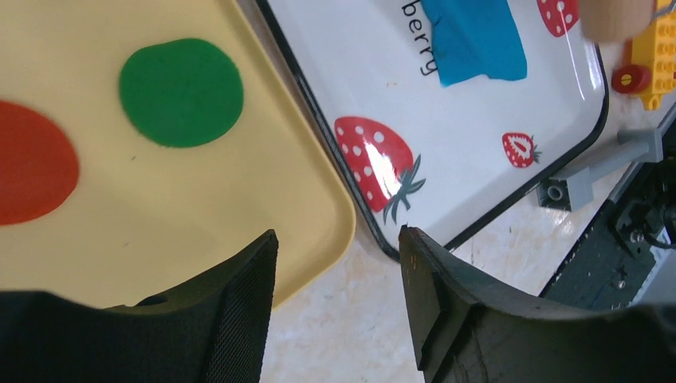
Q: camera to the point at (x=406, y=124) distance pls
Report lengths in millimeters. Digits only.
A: 252
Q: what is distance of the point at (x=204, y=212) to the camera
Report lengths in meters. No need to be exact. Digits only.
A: 0.21
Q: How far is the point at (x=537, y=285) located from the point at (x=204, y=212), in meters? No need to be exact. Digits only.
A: 0.31
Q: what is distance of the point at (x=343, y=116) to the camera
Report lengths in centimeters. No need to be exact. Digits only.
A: 23
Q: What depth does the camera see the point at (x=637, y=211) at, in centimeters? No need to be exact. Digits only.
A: 36
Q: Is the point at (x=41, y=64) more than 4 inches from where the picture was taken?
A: yep
